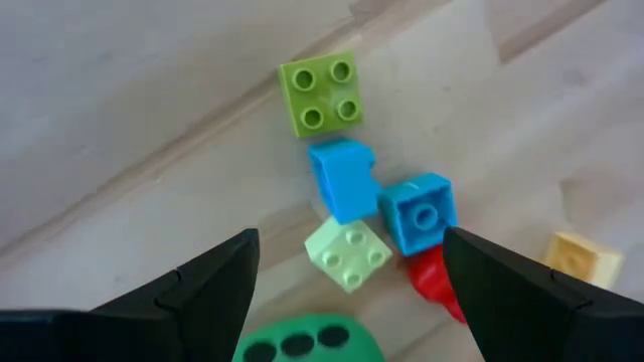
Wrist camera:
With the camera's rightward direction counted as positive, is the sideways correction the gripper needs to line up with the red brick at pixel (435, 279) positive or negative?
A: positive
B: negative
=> A
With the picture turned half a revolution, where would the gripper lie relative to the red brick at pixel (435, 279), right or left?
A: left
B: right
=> B
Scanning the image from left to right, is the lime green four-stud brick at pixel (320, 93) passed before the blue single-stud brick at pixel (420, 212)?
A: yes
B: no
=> A
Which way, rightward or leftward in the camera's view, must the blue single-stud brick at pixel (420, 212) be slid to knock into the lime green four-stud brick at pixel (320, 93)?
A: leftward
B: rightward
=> A
